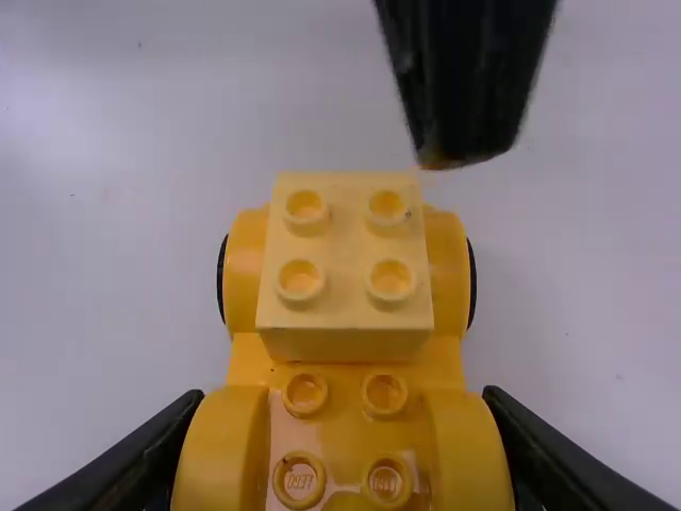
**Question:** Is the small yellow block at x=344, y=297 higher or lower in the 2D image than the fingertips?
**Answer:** Higher

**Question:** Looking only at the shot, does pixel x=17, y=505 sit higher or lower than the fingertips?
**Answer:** Lower

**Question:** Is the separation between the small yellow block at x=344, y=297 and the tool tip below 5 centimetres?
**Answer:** Yes

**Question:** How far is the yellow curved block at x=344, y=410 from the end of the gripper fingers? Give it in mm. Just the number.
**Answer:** 10

